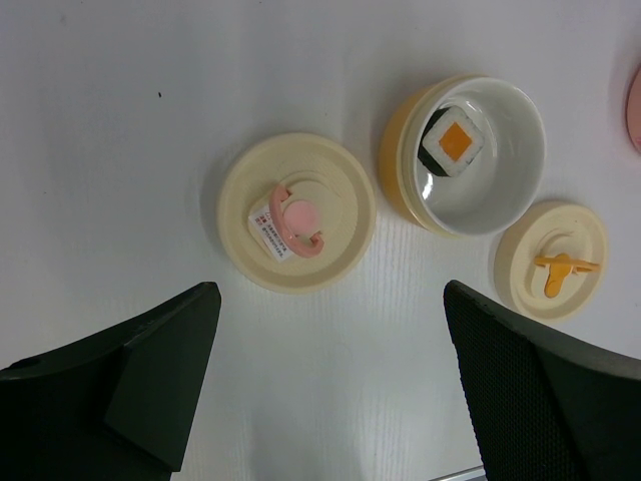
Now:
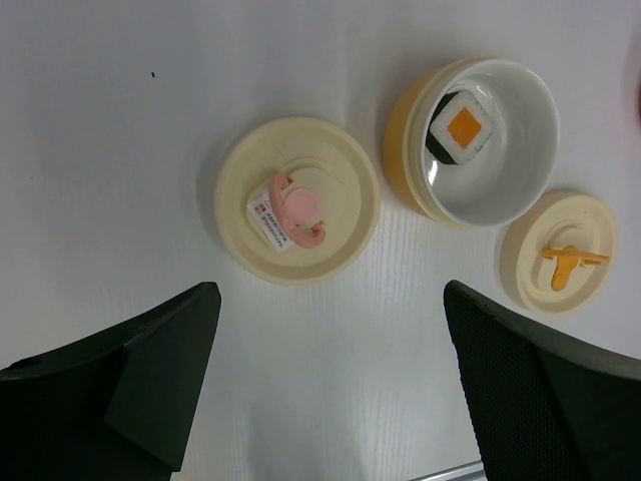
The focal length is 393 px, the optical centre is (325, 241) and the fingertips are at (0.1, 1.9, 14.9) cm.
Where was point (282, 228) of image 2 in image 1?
[282, 239]
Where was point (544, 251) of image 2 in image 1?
[536, 258]
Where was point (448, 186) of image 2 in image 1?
[441, 198]
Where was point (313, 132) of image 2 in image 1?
[311, 147]
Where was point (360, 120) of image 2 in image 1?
[356, 136]
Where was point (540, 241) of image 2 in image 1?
[532, 249]
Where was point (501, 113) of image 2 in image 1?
[491, 127]
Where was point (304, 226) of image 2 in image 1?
[303, 236]
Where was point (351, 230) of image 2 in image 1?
[348, 240]
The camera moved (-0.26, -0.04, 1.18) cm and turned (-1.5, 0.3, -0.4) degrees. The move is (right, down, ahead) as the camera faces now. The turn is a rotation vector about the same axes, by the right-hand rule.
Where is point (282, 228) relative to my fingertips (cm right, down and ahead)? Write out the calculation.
In image 1: (282, 239)
Lens distortion: small
Corrected for the turn = (282, 239) rotated by (1.5, -0.3, 0.4) degrees = (280, 228)
Parallax in x = 280 - 282 = -2 px, too small to triangulate
Depth by eye ~ 23.7 cm
Right of the camera = (x - centre x) * depth / focal length = (282 - 325) * 23.7 / 393 = -2.6 cm
Down from the camera = (y - centre y) * depth / focal length = (228 - 241) * 23.7 / 393 = -0.8 cm
Offset = (right, down, depth) - fingertips = (-2.6, -0.8, 23.7) - (0.1, 1.9, 14.9) = (-2.7, -2.7, 8.8) cm
Between the fingers? no
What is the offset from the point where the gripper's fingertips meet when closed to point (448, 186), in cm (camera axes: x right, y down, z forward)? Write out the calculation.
In image 1: (441, 198)
Lens distortion: small
Corrected for the turn = (441, 198) rotated by (1.5, -0.3, 0.4) degrees = (439, 188)
Parallax in x = 439 - 448 = -9 px, too small to triangulate
Depth by eye ~ 30.1 cm
Right of the camera = (x - centre x) * depth / focal length = (448 - 325) * 30.1 / 393 = 9.4 cm
Down from the camera = (y - centre y) * depth / focal length = (186 - 241) * 30.1 / 393 = -4.2 cm
Offset = (right, down, depth) - fingertips = (9.4, -4.2, 30.1) - (0.1, 1.9, 14.9) = (9.3, -6.1, 15.2) cm
Between the fingers? no
